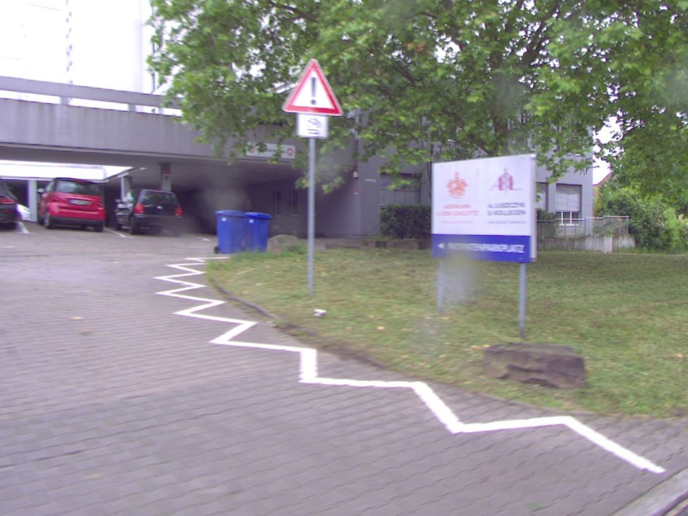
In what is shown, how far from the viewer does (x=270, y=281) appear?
31.0ft

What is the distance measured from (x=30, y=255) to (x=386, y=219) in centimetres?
1359

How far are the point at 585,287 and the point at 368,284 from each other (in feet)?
15.0

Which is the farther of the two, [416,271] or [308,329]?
[416,271]

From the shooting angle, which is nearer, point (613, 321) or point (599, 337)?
point (599, 337)

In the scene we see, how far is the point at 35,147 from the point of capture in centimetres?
1911

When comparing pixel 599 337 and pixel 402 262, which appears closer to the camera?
pixel 599 337

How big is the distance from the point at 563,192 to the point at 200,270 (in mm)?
25733

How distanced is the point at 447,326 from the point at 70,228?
48.6 ft

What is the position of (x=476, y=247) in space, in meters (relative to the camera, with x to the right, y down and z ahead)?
(1.65, -0.13, 7.18)

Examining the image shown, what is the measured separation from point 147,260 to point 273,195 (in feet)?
67.6

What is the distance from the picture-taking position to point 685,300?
10606 millimetres

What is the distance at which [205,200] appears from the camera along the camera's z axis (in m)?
40.6

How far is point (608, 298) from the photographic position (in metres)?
9.94

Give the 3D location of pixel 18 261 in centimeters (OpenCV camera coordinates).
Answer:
(-598, 6, 1111)

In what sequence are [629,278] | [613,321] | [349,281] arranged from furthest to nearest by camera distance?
[629,278] → [349,281] → [613,321]

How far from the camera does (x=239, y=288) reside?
9.16 meters

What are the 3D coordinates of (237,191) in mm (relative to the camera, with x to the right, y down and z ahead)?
(-6567, -4027, 36721)

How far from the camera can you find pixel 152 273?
10.3 metres

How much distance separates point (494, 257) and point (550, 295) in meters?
3.47

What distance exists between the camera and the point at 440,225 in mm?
7592

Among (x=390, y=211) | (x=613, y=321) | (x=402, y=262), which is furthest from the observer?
(x=390, y=211)

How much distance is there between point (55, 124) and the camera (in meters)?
18.9
